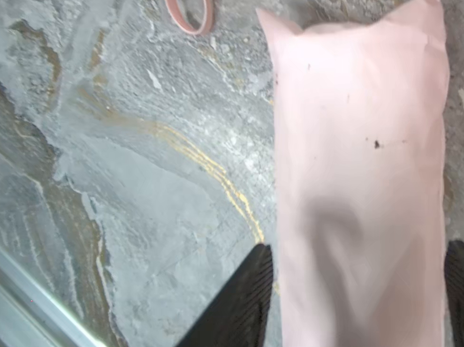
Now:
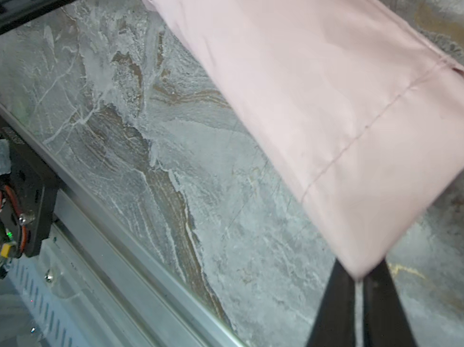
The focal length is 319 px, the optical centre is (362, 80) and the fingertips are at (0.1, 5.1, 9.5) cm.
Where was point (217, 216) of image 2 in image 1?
[144, 260]
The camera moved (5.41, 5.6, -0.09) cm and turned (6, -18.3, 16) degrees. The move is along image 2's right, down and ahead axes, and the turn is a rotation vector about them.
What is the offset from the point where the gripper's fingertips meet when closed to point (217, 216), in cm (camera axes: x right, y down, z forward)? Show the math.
Same point in image 1: (144, 260)
Lens distortion: small
With the camera's turn undone = (144, 260) rotated by (-6, 18.3, -16) degrees = (315, 318)
Shift in y = 318 - 216 = 102 px
Pixels from centre = 318 - 80 = 238 px
Depth = (focal length * move down - pixels from centre * move ahead) / shift = (319 * 5.6 - 238 * (-0.09)) / 102 = (1786.4 - (-21.42)) / 102 = 1807.82 / 102 = 17.7 cm
Right of the camera ~ -8.1 cm
Down from the camera ~ 7.0 cm
From the fingertips = (right, down, depth) - fingertips = (-8.1, 7.0, 17.7) - (0.1, 5.1, 9.5) = (-8.2, 1.9, 8.2) cm
Between the fingers? no
